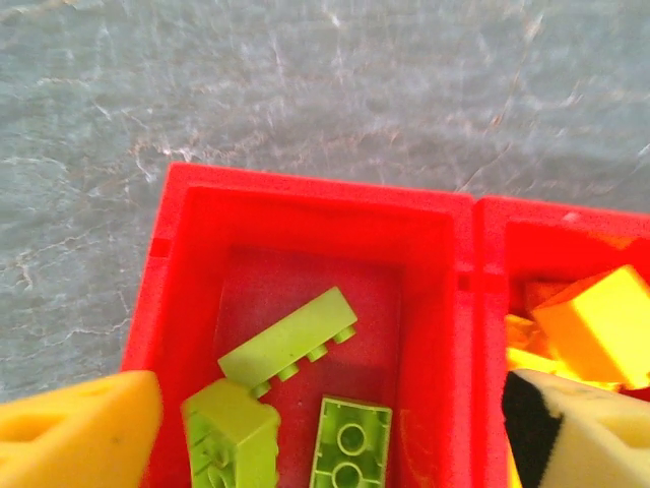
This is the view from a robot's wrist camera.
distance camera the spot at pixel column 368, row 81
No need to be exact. 26 cm
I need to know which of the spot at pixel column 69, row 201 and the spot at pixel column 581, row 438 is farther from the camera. the spot at pixel column 69, row 201
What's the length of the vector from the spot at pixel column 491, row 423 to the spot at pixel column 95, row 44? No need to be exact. 31 cm
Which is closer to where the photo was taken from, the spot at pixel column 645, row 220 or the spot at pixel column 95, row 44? the spot at pixel column 645, row 220
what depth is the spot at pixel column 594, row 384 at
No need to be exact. 18 cm
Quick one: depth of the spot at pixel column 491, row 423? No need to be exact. 13 cm
